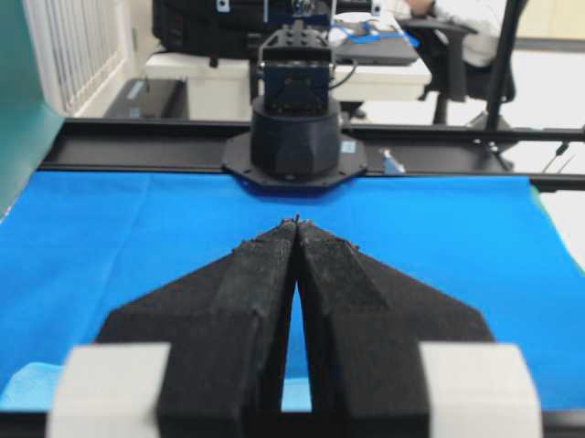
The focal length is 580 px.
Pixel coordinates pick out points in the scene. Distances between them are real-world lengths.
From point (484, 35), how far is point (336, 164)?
101.4cm

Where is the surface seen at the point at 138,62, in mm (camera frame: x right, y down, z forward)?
(-374, -398, 1509)

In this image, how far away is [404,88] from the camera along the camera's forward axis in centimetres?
129.2

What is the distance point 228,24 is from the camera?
4.304 feet

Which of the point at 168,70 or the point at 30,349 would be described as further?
the point at 168,70

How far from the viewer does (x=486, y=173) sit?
31.47 inches

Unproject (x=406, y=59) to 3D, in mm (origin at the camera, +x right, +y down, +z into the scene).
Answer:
(279, -351, 1308)

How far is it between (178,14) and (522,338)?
4.438 ft

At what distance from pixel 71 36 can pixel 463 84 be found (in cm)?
104.4

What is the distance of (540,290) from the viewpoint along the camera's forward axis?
102mm

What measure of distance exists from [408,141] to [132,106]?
60.6cm

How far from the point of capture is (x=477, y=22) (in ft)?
5.150

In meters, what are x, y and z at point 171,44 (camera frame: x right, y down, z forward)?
(-0.263, -0.406, 1.376)

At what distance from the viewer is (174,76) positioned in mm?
1350

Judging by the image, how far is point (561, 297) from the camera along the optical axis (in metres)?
0.098

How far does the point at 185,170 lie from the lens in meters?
0.792

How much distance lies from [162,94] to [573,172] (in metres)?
0.837

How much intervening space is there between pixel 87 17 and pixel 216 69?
29.7 cm

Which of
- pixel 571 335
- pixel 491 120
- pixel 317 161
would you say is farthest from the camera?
pixel 491 120

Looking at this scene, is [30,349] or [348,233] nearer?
[30,349]

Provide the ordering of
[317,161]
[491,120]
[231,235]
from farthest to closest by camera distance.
[491,120] > [317,161] > [231,235]

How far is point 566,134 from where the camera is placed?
2.894 feet

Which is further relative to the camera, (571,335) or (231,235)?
(231,235)
